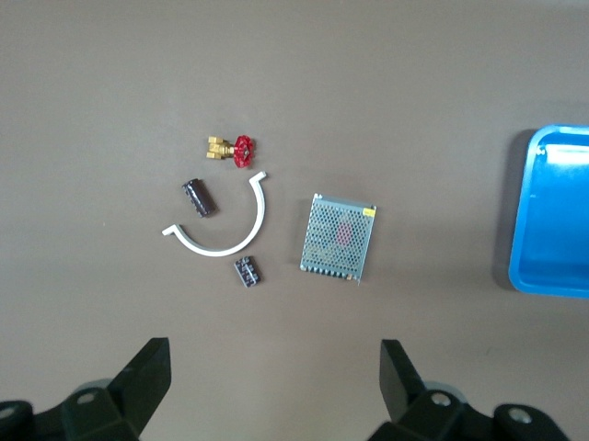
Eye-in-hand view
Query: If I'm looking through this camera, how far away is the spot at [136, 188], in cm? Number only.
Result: 61.1
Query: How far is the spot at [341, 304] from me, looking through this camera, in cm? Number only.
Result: 61.5
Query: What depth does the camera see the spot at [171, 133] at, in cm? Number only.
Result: 59.6
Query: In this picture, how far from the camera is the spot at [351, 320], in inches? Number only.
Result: 24.3
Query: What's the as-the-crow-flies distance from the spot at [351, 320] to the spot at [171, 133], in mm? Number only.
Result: 441
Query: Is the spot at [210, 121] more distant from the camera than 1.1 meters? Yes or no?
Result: No.
